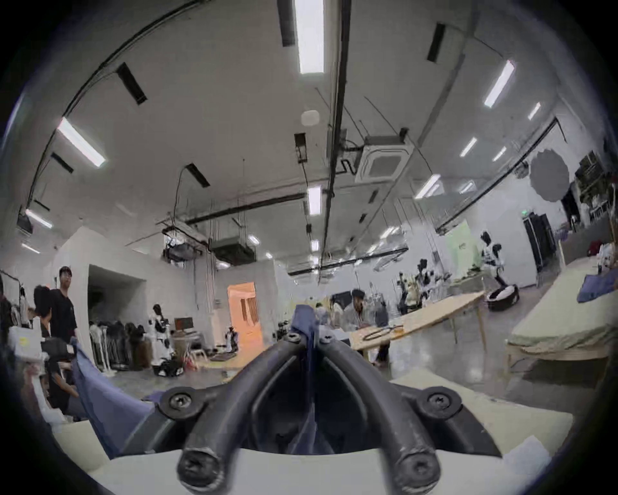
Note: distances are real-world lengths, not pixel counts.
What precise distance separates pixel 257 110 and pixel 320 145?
84.92 inches

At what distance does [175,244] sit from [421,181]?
10426 mm

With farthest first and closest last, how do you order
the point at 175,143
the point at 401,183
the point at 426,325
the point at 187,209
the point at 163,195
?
the point at 401,183
the point at 187,209
the point at 163,195
the point at 175,143
the point at 426,325

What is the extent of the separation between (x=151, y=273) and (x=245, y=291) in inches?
141.80

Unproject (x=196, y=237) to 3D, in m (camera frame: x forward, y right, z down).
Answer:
(4.421, -3.099, -0.292)

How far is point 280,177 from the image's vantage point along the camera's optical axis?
5838mm

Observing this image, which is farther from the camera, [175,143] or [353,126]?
[353,126]

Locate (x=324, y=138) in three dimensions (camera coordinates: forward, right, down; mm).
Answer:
(4635, 457, -3131)

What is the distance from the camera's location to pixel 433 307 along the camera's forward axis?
200.7 centimetres

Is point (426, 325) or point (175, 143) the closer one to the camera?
point (426, 325)

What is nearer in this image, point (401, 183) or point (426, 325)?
point (426, 325)

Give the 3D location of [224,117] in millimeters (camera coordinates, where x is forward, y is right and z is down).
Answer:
(3263, -1967, -3036)

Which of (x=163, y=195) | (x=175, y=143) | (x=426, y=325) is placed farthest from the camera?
(x=163, y=195)

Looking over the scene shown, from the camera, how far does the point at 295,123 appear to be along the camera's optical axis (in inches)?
157.57

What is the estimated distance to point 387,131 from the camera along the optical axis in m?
4.44

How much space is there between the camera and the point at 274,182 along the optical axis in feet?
19.59

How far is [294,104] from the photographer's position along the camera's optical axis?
3.44 m

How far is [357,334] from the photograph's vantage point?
1912 mm

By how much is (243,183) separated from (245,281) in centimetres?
354.4

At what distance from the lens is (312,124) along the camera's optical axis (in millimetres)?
2097

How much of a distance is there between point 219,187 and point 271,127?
2819 mm

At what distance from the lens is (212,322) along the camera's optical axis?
543.2cm

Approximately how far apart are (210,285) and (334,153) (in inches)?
231.91
